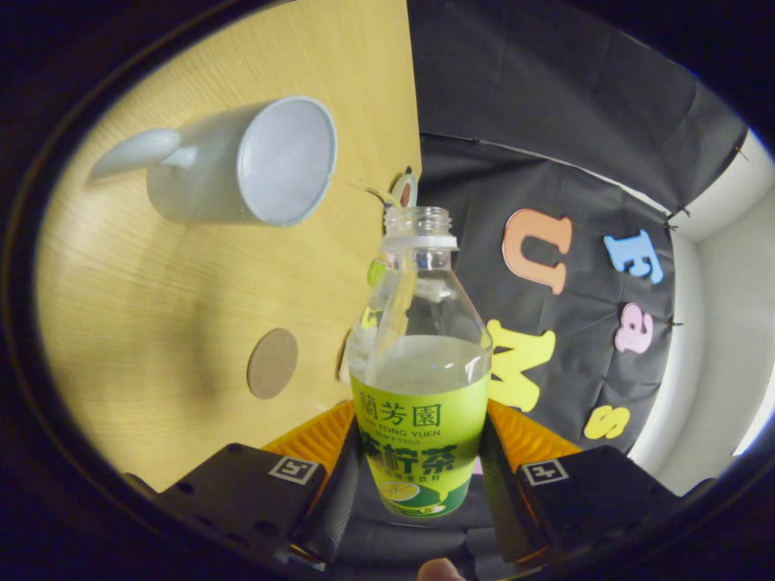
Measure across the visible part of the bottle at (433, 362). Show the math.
Actual size ≈ 5.5 cm
Endpoints: (346, 358), (490, 366)
Size in the image = sqrt((490 - 346)^2 + (366 - 358)^2) = 144 px
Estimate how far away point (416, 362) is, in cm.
8.6
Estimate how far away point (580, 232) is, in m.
0.854
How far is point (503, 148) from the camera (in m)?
0.837
